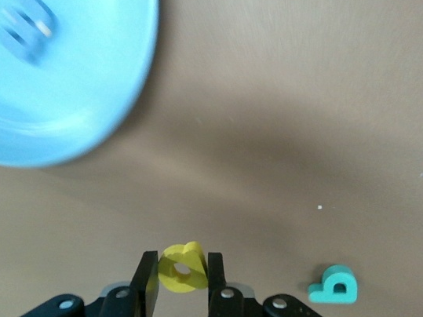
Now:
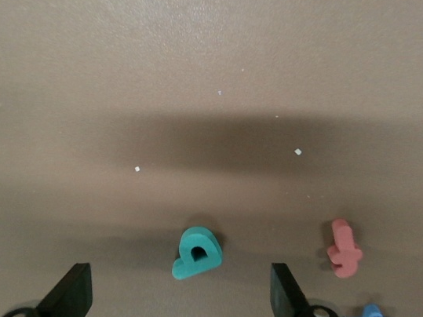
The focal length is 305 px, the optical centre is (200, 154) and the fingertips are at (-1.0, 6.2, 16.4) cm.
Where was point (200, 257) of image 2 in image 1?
[339, 292]
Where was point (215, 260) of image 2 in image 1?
[350, 298]
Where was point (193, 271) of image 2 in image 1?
[327, 299]
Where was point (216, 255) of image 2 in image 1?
[354, 295]
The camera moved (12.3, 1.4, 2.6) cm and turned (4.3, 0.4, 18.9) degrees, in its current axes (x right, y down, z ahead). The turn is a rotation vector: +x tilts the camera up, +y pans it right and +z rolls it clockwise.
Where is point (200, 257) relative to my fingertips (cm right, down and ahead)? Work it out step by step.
Same point in image 1: (339, 292)
Lens distortion: small
Corrected for the turn = (339, 292) rotated by (-4.3, -0.4, -18.9) degrees = (383, 265)
Parallax in x = 383 - 200 = 183 px
Pixels from centre = 383 - 200 = 183 px
Depth = (focal length * move right - pixels from centre * move ahead) / parallax = (305 * 12.3 - 183 * 2.6) / 183 = (3751.5 - 475.8) / 183 = 3275.7 / 183 = 17.9 cm
Right of the camera = (x - centre x) * depth / focal length = (200 - 200) * 17.9 / 305 = 0.0 cm
Down from the camera = (y - centre y) * depth / focal length = (257 - 154) * 17.9 / 305 = 6.0 cm
From the fingertips = (right, down, depth) - fingertips = (0.0, 6.0, 17.9) - (-1.0, 6.2, 16.4) = (1.0, -0.2, 1.5) cm
Between the fingers? maybe
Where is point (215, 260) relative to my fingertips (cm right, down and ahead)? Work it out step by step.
Same point in image 1: (350, 298)
Lens distortion: small
Corrected for the turn = (350, 298) rotated by (-4.3, -0.4, -18.9) degrees = (396, 267)
Parallax in x = 396 - 215 = 181 px
Pixels from centre = 396 - 200 = 196 px
Depth = (focal length * move right - pixels from centre * move ahead) / parallax = (305 * 12.3 - 196 * 2.6) / 181 = (3751.5 - 509.6) / 181 = 3241.9 / 181 = 17.9 cm
Right of the camera = (x - centre x) * depth / focal length = (215 - 200) * 17.9 / 305 = 0.9 cm
Down from the camera = (y - centre y) * depth / focal length = (260 - 154) * 17.9 / 305 = 6.2 cm
From the fingertips = (right, down, depth) - fingertips = (0.9, 6.2, 17.9) - (-1.0, 6.2, 16.4) = (1.9, 0.0, 1.5) cm
Between the fingers? maybe
